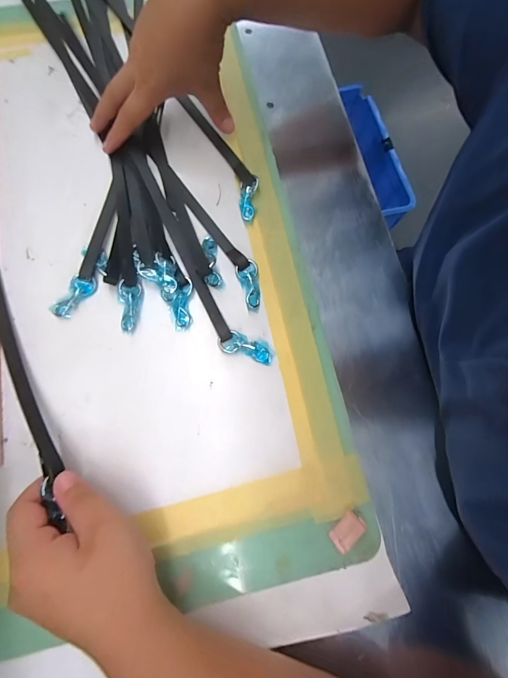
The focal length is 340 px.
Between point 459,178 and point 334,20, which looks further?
point 334,20

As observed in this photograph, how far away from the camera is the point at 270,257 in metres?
0.35

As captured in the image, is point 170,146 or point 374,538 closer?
point 374,538

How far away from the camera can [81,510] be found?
0.808 feet

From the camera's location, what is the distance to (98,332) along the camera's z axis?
32.7 cm

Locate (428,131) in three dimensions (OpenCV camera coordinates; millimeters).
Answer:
(619, -751, 1175)

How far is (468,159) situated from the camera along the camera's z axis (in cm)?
26.6

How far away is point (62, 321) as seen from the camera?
32.8cm

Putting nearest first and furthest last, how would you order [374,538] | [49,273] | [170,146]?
[374,538] → [49,273] → [170,146]

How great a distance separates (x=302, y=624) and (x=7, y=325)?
374mm

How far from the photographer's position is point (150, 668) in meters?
0.24

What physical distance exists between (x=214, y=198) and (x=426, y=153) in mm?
1247

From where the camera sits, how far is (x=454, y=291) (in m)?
0.28

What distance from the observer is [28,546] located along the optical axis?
228mm

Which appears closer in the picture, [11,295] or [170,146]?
[11,295]

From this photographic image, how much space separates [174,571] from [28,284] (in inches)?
11.84

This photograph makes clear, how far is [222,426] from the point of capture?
32.3cm

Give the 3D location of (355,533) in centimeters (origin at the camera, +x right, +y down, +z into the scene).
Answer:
(8.5, 16.3, 30.2)

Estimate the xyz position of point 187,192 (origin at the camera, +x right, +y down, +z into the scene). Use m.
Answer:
(-0.075, -0.166, 0.364)

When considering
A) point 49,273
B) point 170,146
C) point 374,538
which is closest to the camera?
point 374,538

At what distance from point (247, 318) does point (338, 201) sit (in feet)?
0.56

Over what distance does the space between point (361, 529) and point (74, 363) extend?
11.79 inches

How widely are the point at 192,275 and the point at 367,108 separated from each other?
3.444ft
